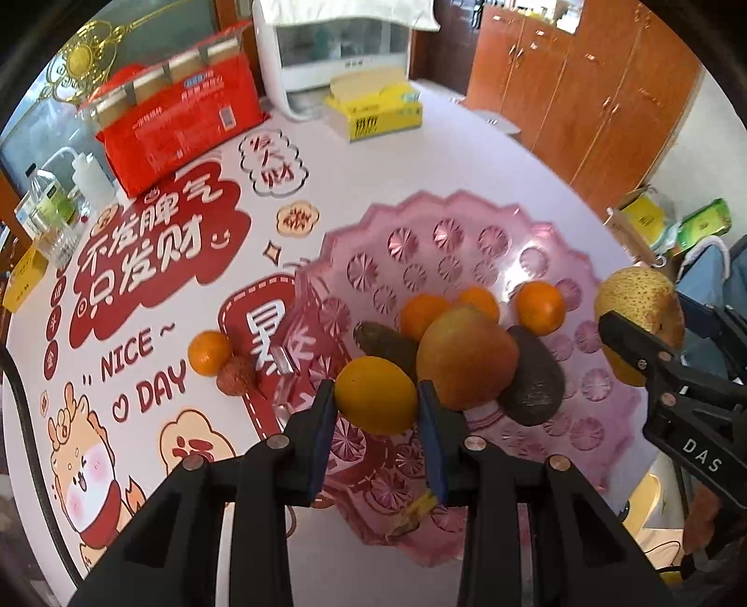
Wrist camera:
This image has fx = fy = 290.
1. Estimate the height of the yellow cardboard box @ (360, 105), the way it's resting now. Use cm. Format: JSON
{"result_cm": 8.5}
